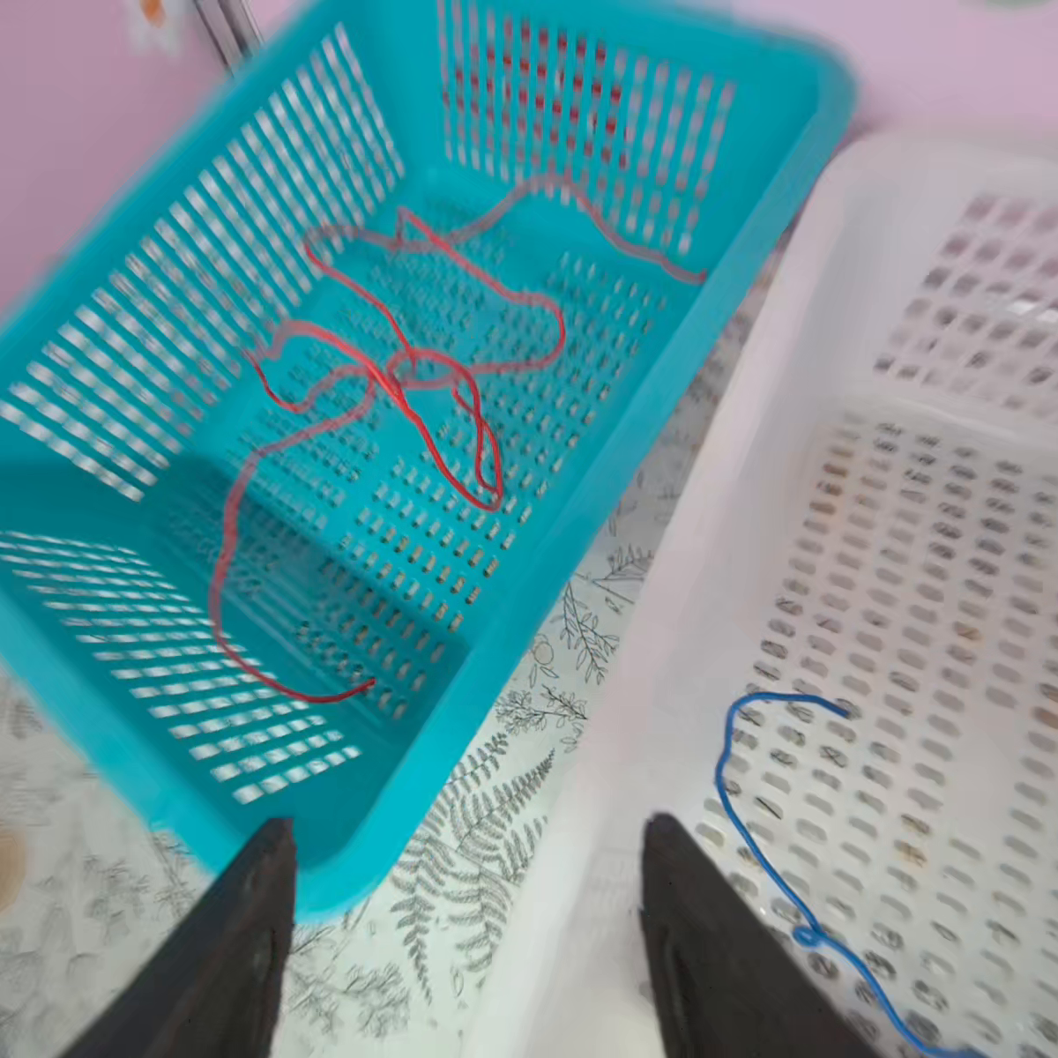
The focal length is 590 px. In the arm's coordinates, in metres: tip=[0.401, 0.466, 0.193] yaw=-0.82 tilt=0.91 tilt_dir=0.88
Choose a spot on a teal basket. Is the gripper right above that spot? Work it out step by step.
Teal basket: pixel (63, 472)
Where the gripper would land: (528, 823)
Offset right in the image ≈ -0.215 m
Offset up in the image ≈ 0.147 m
Image right, in the arm's axes = (cos(yaw), sin(yaw)) = (cos(-0.82), sin(-0.82)) = (0.682, -0.731)
Image up, in the arm's axes = (-sin(yaw), cos(yaw)) = (0.731, 0.682)
Move = offset right · image right + offset up · image up = -0.215 · (0.682, -0.731) + 0.147 · (0.731, 0.682) = (-0.039, 0.257) m
New position = tip + move = (0.401, 0.466) + (-0.039, 0.257) = (0.362, 0.723) m
Distance to move = √((-0.039)² + 0.257²) = 0.260 m
Lined up (within 0.02 m)? 0.260 ≥ 0.02, so no
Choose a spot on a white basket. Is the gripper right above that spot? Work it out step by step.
White basket: pixel (998, 523)
Where the gripper would land: (528, 823)
Offset right in the image ≈ 0.208 m
Offset up in the image ≈ 0.107 m
Image right, in the arm's axes = (cos(yaw), sin(yaw)) = (cos(-0.82), sin(-0.82)) = (0.682, -0.731)
Image up, in the arm's axes = (-sin(yaw), cos(yaw)) = (0.731, 0.682)
Move = offset right · image right + offset up · image up = 0.208 · (0.682, -0.731) + 0.107 · (0.731, 0.682) = (0.220, -0.079) m
New position = tip + move = (0.401, 0.466) + (0.220, -0.079) = (0.621, 0.387) m
Distance to move = √(0.220² + (-0.079)²) = 0.234 m
Lined up (within 0.02 m)? 0.234 ≥ 0.02, so no
